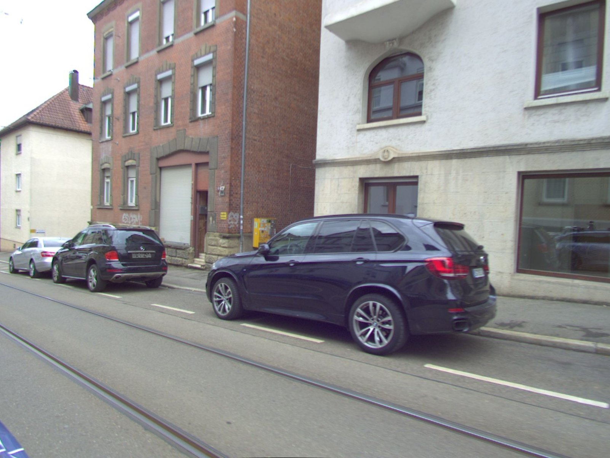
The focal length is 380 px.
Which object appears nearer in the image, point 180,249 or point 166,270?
point 166,270

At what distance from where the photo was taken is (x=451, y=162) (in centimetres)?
818

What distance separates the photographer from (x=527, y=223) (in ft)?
25.1

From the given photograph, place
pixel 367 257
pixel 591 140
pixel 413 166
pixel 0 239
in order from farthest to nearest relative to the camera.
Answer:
1. pixel 0 239
2. pixel 413 166
3. pixel 591 140
4. pixel 367 257

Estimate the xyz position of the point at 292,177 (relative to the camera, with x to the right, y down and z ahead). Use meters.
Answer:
(-0.52, -1.98, 15.11)

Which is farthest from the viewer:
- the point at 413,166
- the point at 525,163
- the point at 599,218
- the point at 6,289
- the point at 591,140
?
the point at 599,218

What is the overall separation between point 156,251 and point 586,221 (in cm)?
1305

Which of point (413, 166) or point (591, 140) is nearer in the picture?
point (591, 140)

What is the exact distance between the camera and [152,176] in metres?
15.7

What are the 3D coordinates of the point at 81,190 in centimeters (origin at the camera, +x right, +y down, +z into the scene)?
(-1761, -296, 2919)

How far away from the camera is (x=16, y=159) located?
28.7 m

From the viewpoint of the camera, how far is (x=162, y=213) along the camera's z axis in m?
15.6

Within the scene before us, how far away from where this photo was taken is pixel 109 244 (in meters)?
9.58

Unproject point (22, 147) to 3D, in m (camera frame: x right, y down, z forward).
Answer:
(-21.25, -5.97, 27.63)

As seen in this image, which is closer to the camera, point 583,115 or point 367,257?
point 367,257

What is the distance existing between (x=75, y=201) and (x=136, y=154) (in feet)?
53.1

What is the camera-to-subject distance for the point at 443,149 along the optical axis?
8.22 meters

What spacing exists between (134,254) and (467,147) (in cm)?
835

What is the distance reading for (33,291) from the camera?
32.3 ft

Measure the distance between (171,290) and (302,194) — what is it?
7.01 m

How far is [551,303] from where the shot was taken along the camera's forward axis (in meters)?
6.90

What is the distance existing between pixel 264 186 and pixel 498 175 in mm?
8216

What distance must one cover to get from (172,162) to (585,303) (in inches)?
533
